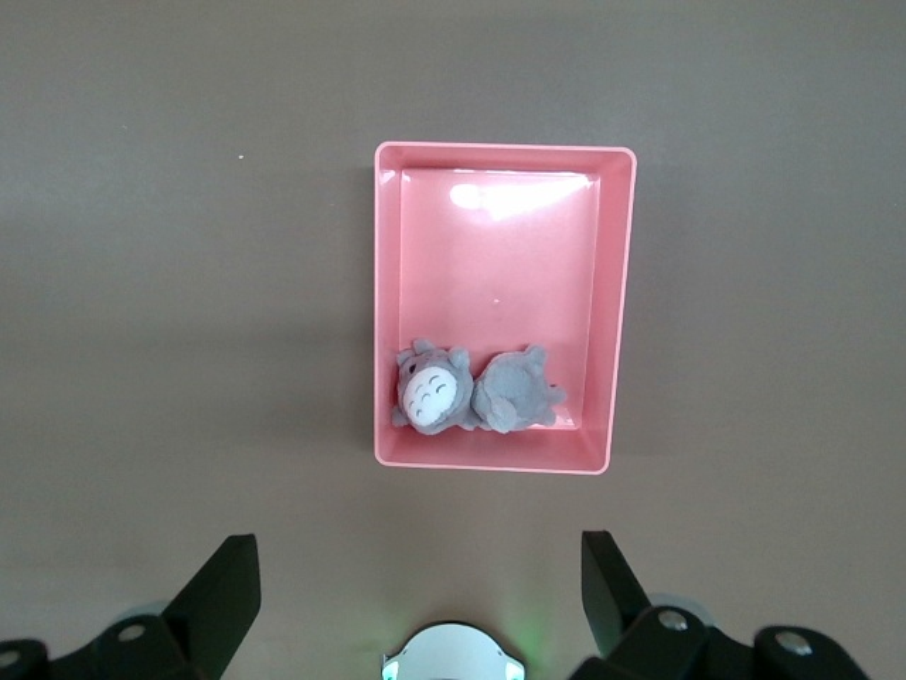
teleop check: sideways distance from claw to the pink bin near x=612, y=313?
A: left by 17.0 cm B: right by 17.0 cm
B: right by 17.0 cm
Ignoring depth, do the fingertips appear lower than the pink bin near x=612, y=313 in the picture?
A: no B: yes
B: yes
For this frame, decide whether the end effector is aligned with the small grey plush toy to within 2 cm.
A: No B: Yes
A: No
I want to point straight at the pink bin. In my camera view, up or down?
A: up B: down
A: up
